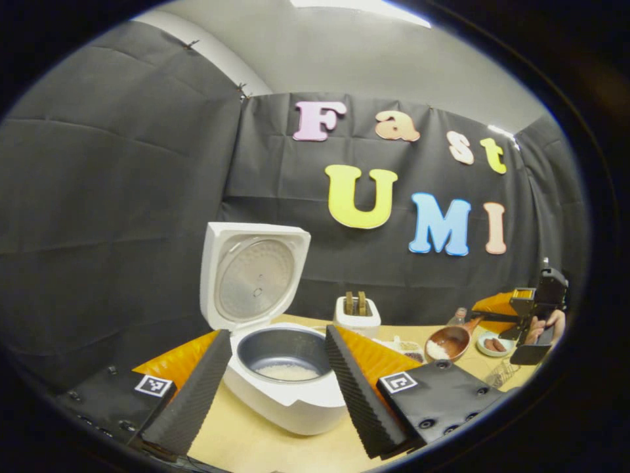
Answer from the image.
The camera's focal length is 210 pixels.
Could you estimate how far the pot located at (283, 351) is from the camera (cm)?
46.5 cm
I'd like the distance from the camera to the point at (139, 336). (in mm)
488 mm
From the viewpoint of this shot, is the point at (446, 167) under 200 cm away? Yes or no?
yes
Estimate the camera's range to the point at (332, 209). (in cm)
95.8 cm
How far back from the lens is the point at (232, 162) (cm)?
101.6 cm
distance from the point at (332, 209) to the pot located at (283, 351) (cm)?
70.4 cm
